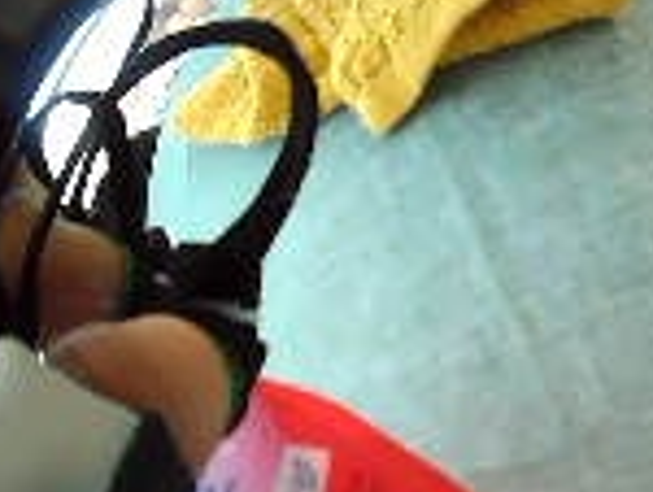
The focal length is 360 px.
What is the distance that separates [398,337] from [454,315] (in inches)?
1.01

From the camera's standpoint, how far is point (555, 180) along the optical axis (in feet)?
0.288

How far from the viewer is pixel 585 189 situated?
0.264 ft

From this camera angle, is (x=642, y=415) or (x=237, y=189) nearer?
(x=642, y=415)

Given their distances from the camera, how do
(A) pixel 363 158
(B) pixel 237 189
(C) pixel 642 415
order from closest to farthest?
(C) pixel 642 415 < (A) pixel 363 158 < (B) pixel 237 189

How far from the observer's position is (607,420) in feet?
0.221

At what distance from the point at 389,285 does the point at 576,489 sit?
0.098 metres

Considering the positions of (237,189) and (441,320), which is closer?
(441,320)

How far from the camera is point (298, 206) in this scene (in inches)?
7.06

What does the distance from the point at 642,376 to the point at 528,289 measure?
42mm

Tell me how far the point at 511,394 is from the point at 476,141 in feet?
0.272

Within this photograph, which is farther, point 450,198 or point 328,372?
point 328,372

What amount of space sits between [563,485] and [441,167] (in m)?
0.115

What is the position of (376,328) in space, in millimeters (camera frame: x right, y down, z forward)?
(19, 31, 135)

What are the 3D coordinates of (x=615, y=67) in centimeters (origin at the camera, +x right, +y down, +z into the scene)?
(7.2, -6.2, 7.7)

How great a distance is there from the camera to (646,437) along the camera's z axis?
5.7 cm

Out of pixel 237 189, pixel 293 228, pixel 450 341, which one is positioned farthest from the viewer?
pixel 237 189

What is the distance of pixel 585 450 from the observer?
7.1 cm

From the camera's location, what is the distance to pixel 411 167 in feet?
0.420

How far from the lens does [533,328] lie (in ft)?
0.290

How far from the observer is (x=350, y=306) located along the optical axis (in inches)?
5.77

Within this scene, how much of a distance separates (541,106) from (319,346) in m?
0.128

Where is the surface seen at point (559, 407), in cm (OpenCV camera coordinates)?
(6.5, 4.6, 7.9)
